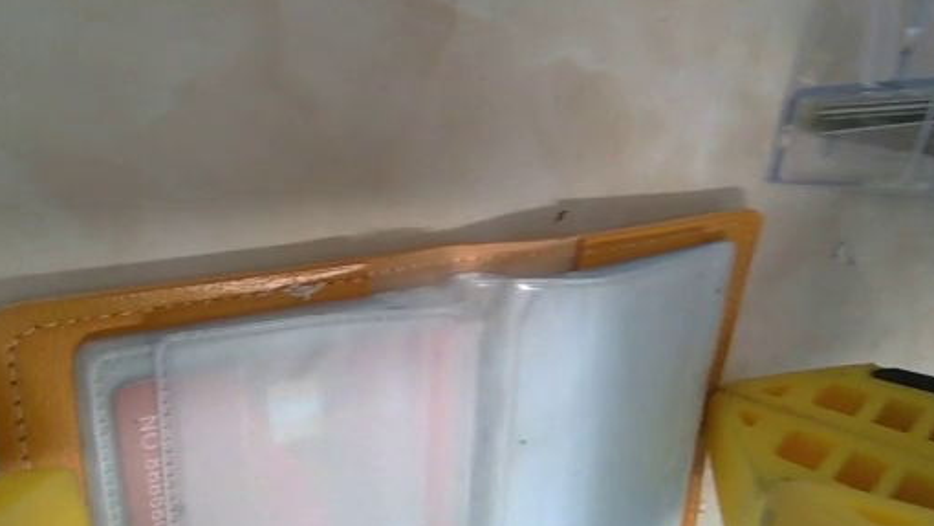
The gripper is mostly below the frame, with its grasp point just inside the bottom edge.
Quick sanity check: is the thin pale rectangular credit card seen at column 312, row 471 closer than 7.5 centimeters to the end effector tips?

Yes

